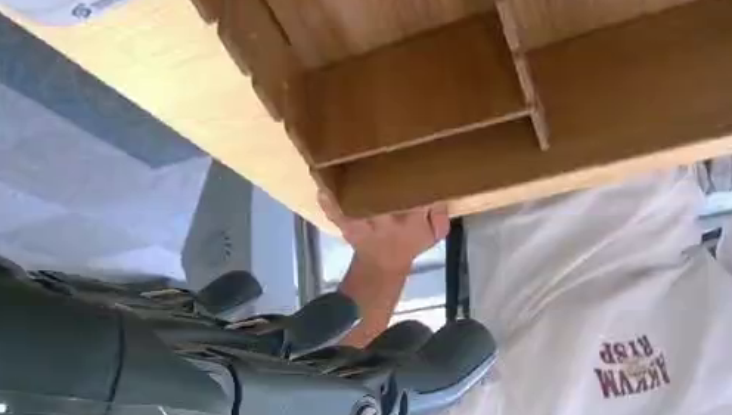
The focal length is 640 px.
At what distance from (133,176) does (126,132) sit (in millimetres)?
379

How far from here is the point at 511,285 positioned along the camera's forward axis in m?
0.826

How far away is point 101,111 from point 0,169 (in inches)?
25.04

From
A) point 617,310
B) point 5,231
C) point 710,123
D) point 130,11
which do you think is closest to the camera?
point 710,123

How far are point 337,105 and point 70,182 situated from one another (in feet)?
8.151

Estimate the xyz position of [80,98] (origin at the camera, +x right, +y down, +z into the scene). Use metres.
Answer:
(-0.887, -0.339, 1.911)

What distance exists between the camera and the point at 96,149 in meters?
2.235

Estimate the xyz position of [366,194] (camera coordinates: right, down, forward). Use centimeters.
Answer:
(0.0, -0.7, 29.9)

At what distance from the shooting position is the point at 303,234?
1.844m

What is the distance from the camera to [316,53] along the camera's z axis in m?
0.298

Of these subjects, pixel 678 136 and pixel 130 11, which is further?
pixel 130 11

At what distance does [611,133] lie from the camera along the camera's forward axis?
0.264 m

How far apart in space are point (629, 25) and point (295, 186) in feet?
1.266

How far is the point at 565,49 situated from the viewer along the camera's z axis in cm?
28.4

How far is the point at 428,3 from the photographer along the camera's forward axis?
0.274 metres

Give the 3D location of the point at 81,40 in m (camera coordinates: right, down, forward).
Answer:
(-0.173, -0.101, 0.371)

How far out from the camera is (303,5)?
278mm

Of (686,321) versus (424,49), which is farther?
(686,321)

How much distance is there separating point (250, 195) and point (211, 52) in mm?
1212

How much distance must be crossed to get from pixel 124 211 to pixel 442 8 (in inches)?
109.33

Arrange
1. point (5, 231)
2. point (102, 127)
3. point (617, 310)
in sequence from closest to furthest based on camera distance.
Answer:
1. point (617, 310)
2. point (102, 127)
3. point (5, 231)

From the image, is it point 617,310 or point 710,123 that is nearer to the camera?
point 710,123

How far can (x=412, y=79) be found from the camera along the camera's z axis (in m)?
0.279
